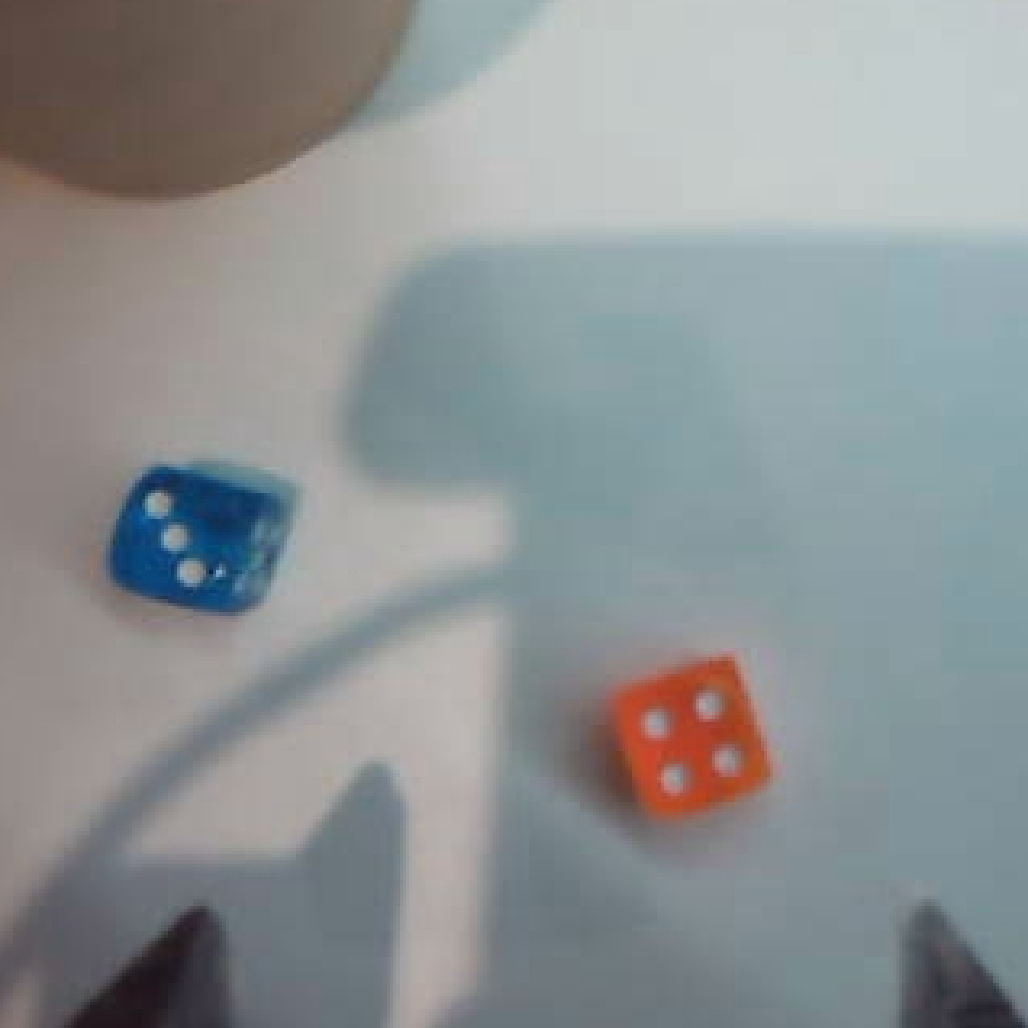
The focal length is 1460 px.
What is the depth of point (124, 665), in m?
0.143
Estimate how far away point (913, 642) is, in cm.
14.4
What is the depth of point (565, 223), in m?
0.152
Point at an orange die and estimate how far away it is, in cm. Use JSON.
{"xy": [691, 739], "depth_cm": 13.2}
